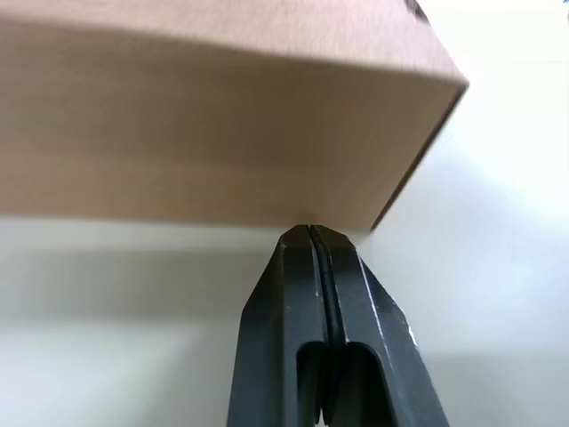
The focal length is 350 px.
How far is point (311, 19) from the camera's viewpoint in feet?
0.212

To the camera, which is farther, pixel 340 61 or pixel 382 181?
pixel 382 181

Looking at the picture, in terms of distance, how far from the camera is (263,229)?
10.0 cm

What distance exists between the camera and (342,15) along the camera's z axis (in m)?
0.069

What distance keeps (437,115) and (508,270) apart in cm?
6.7

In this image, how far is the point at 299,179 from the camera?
3.32 inches

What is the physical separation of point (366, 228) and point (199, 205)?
0.049 metres

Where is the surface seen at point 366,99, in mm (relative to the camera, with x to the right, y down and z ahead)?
(16, -22, 66)

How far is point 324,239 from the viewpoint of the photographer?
77 mm

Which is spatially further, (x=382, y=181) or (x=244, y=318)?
(x=382, y=181)

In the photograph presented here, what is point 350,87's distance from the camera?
0.205 feet

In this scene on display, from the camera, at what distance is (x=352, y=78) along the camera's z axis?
0.061 meters

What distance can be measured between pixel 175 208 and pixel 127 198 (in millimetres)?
12

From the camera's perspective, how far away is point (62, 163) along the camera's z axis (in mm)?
79

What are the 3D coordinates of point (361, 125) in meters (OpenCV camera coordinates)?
(0.016, -0.018, 0.071)

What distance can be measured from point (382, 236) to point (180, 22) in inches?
3.07

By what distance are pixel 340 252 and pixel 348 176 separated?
0.021 m

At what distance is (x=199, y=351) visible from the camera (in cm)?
8.1

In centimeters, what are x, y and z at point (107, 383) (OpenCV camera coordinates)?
(-3.9, 3.8, 7.7)

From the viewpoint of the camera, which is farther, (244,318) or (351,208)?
(351,208)
